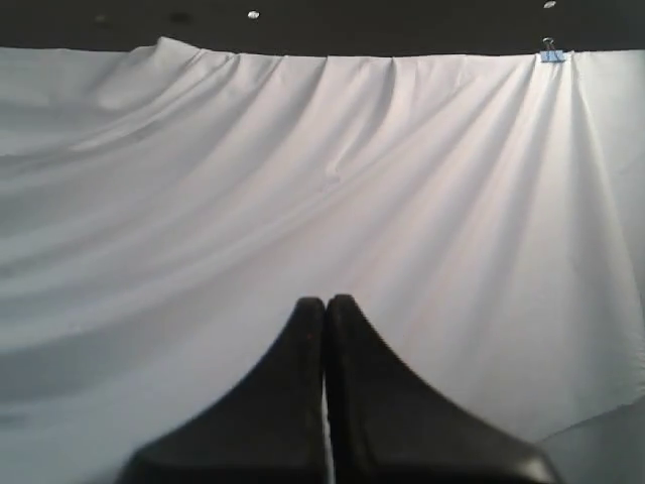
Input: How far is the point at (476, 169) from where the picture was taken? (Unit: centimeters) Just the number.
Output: 102.2
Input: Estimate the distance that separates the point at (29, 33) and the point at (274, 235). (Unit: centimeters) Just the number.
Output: 70.4
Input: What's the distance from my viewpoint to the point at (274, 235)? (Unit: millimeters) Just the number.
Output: 1001
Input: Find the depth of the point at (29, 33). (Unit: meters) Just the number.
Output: 1.096
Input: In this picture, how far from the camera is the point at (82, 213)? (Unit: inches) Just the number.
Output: 40.0
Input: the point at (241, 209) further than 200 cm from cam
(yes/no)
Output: no
